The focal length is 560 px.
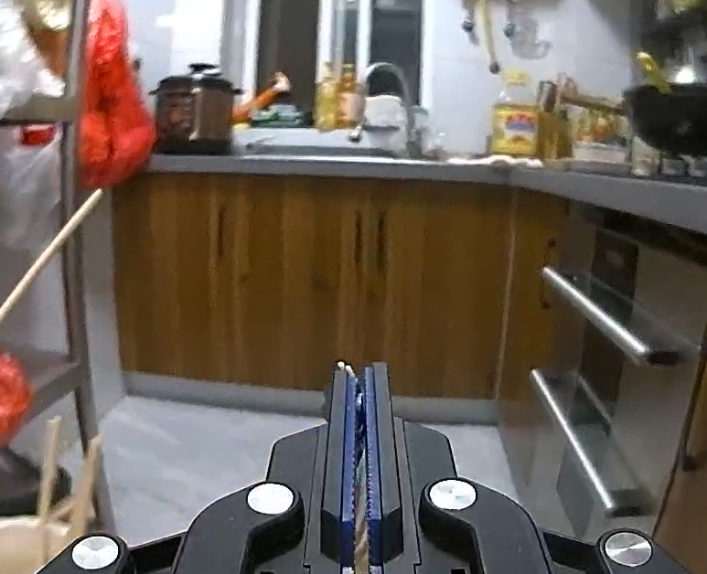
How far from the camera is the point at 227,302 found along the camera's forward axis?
166.4 cm

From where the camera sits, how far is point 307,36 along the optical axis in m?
2.121

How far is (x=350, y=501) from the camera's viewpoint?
85 mm

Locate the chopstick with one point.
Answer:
[22,288]

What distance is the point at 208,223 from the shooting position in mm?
1613

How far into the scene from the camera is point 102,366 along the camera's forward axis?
165.1 cm

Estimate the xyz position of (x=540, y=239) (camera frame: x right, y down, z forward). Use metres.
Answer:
(0.428, -0.106, 1.236)

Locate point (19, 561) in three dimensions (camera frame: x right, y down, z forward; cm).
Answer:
(-16.1, 13.6, 21.5)

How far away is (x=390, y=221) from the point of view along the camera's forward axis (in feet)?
5.149

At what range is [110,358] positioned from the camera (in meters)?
1.689

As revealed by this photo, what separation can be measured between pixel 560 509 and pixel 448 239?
83.9 centimetres

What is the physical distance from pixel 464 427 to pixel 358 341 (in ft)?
1.376

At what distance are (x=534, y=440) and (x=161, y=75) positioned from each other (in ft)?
5.656

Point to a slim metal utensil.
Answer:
(359, 523)

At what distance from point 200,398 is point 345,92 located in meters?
1.235

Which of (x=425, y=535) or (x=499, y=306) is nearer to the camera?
(x=425, y=535)

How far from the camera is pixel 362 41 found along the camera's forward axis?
2.103 metres

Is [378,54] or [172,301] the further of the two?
[378,54]
